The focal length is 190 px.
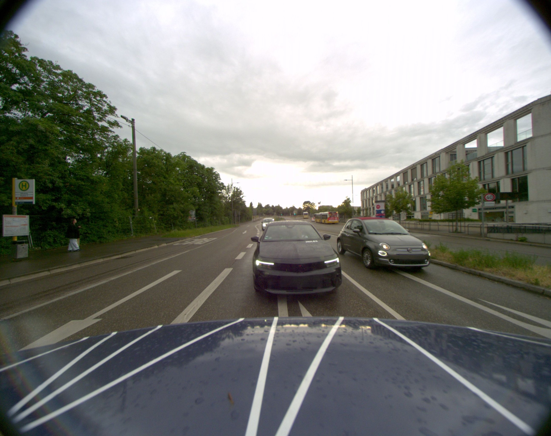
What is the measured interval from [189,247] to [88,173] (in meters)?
7.85

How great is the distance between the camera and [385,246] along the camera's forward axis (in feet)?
17.8

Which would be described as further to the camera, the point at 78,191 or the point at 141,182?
the point at 141,182

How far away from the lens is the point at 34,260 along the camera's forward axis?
858 centimetres

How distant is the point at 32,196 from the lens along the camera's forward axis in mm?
7830

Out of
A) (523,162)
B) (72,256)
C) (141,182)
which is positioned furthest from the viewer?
(523,162)

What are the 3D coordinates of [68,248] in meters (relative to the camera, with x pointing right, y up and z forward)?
(-10.72, -1.48, 9.94)

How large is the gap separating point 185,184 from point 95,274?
86.2 ft

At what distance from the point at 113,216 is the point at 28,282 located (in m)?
11.8

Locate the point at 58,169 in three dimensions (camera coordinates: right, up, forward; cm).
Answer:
(-1291, 300, 1146)

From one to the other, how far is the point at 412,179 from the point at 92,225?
6300 cm

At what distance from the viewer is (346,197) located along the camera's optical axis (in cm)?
4782

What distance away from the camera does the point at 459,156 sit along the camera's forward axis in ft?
116

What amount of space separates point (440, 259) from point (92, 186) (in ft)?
64.0

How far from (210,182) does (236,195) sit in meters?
22.9

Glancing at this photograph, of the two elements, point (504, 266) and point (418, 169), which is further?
point (418, 169)

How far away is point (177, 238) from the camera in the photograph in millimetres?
17402

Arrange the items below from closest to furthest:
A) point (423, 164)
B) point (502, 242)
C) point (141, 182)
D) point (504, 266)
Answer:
point (504, 266), point (502, 242), point (141, 182), point (423, 164)

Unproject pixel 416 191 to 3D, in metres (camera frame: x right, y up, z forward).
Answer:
(35.74, 7.24, 49.42)

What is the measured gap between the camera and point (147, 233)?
774 inches

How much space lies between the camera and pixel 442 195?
18.5m

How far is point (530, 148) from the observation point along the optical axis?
24440mm

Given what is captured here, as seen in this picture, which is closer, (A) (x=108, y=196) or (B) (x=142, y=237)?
(A) (x=108, y=196)
